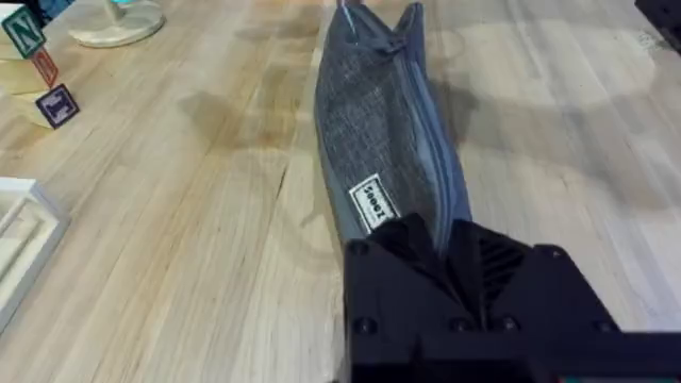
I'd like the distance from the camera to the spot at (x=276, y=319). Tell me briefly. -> 22.1 cm.
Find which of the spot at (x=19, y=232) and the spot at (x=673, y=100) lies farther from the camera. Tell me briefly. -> That's the spot at (x=673, y=100).
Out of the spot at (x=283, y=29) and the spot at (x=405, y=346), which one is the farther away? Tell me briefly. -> My answer is the spot at (x=283, y=29).
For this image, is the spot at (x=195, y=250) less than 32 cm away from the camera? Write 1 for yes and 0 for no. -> 1
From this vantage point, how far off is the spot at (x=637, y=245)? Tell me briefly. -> It's roughly 25.3 cm from the lens.
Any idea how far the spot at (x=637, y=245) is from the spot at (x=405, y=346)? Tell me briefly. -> roughly 23.5 cm
